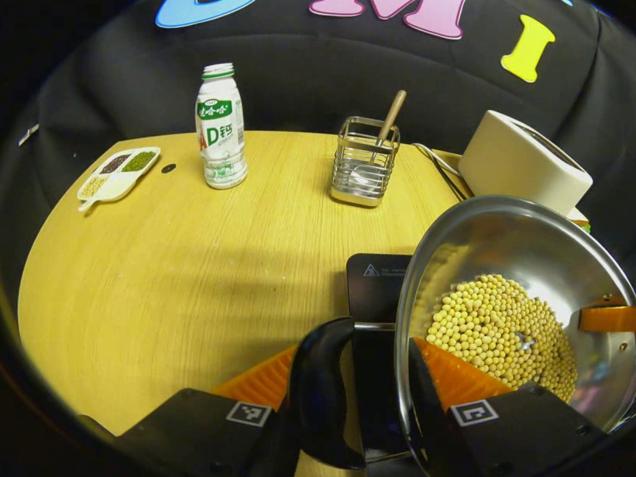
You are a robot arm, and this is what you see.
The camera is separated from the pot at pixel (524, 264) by 188 millimeters.
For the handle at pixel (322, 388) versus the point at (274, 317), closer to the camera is the handle at pixel (322, 388).
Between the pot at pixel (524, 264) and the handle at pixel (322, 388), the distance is 238 millimeters.
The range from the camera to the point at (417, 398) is 72 millimeters.
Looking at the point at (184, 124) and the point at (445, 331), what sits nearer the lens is the point at (445, 331).
